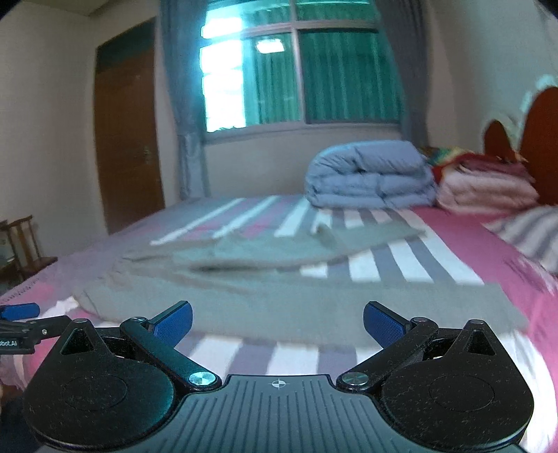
How far from the camera would you say point (421, 37) is? Round it. Around 1.3 m.
What is the depth separation between point (213, 284) and point (275, 147), the farther of the two? Round it. Around 1.4 m.
Say the depth of point (381, 235). Round it. Around 0.7 m.
From point (81, 136), how far is point (213, 284)? Round it. Around 2.5 m.
What's the depth of point (110, 84) in this frame? Round it. Around 1.8 m.
I need to know: is point (236, 217) nearer the camera than point (81, 136) is? Reply YES or NO. YES.
How far do you reckon point (236, 217) is from point (110, 84)? Round it. Around 2.2 m.
What's the length of the vector from point (381, 235) to point (421, 37)? Round it. Around 1.8 m.
